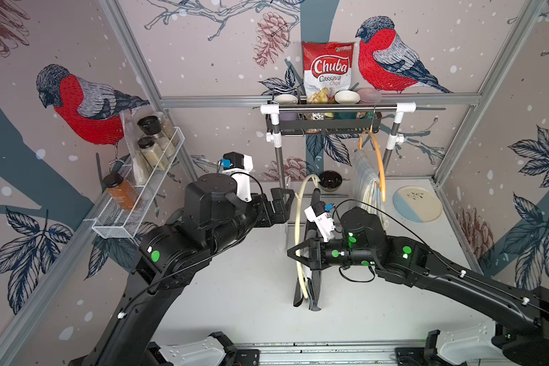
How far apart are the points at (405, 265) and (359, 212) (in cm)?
12.3
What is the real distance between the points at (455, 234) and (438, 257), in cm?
71.4
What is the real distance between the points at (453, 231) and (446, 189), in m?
0.275
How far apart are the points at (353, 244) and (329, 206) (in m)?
0.118
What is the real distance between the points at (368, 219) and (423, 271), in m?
0.129
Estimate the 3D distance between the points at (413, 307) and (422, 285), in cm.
47.3
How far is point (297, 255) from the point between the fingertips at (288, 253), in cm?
2.4
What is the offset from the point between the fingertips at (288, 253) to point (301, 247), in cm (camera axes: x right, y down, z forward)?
3.2, -1.8, -2.9
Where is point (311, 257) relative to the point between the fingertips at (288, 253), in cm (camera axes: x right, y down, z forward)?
5.2, 0.0, -4.8
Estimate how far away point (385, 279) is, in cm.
47.6
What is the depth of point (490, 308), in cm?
42.0
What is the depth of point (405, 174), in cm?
128.8
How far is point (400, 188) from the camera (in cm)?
118.8
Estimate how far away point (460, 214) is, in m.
1.112
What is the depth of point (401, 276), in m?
0.450
